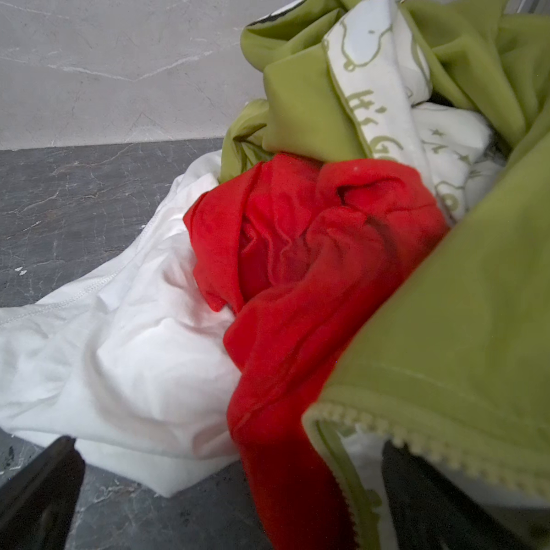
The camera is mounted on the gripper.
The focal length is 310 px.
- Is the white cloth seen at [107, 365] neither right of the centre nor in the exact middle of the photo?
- yes
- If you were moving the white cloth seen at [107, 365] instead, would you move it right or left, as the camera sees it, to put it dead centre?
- right
